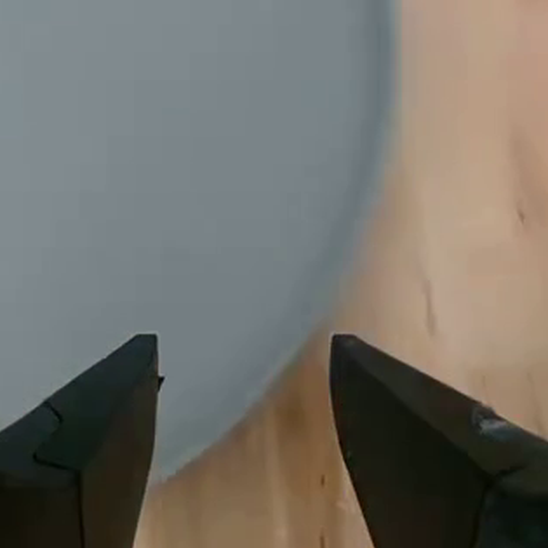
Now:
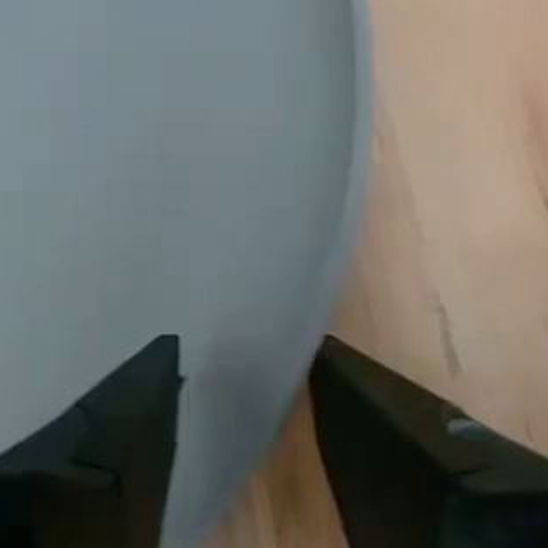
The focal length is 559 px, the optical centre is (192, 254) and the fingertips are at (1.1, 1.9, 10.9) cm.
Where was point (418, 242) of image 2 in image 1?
[417, 235]
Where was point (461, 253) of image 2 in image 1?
[450, 247]
